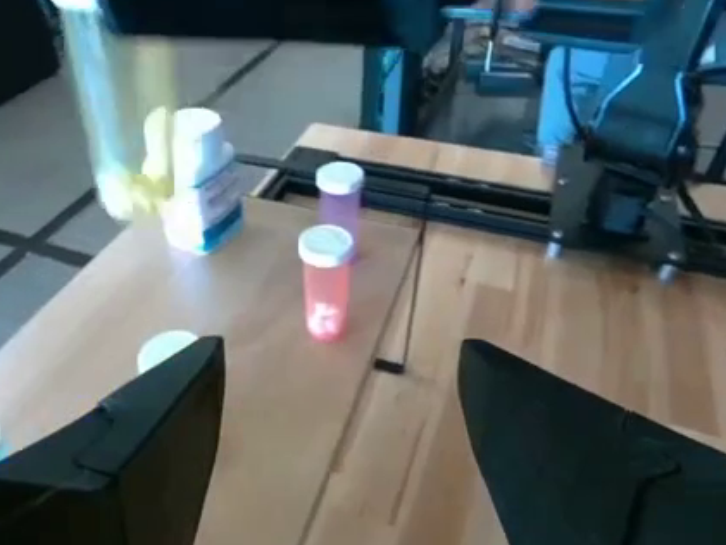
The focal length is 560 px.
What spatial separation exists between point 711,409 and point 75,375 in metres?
0.463

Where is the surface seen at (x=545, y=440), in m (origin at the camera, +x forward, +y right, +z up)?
(0.080, 0.025, -0.023)

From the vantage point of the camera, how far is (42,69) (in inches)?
113.53

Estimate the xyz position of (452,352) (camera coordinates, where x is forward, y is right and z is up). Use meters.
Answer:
(0.499, 0.076, -0.070)

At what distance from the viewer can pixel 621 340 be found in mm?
516

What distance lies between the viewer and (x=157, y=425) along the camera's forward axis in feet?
0.217

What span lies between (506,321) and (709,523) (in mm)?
484

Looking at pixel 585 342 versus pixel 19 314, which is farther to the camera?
pixel 19 314

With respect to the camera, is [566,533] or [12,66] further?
[12,66]

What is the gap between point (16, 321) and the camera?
61.92 inches

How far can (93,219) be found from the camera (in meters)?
1.967

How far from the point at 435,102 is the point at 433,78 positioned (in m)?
0.113

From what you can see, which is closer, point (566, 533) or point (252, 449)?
point (566, 533)

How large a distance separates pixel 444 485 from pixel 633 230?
340 mm

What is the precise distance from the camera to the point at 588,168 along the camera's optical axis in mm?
668

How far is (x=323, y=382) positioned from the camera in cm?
28.4

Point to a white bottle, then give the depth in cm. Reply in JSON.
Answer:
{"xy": [199, 178], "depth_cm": 32.5}

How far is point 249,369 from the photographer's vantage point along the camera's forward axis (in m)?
0.288
